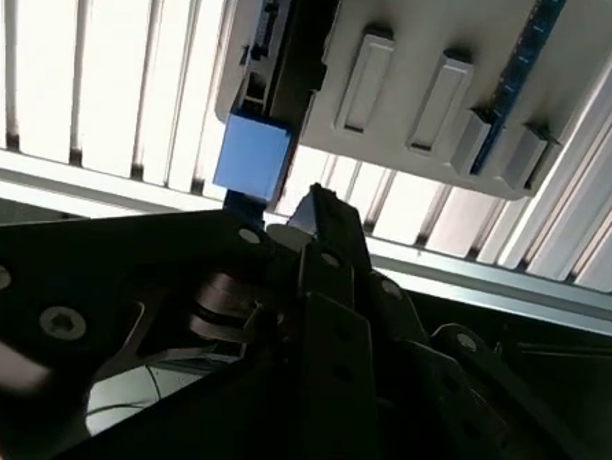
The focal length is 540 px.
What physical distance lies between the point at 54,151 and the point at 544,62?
30.1 cm

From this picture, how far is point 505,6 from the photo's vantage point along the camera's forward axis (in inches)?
11.94

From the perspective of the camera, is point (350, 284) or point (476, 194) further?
point (476, 194)

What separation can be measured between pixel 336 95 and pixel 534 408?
24.6 centimetres

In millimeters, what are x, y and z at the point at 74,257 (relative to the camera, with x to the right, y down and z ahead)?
(-36, 4, 84)

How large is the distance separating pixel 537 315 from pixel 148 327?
37.9 centimetres

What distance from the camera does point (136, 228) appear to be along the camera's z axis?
0.322 ft

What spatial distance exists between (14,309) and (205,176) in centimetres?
29.3

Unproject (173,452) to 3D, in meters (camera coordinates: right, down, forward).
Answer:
(-0.016, 0.027, 0.065)

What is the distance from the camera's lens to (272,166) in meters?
0.18

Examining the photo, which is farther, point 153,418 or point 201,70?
point 201,70

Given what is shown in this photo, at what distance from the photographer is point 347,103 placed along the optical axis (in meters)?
0.32

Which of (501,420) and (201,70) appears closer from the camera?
(501,420)

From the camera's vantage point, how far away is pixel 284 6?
162 millimetres

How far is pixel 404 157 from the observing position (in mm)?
342

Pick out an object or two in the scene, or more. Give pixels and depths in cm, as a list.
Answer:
- disk (254, 157): 18.0 cm

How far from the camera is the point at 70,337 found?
0.07m

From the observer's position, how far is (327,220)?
5.82 inches
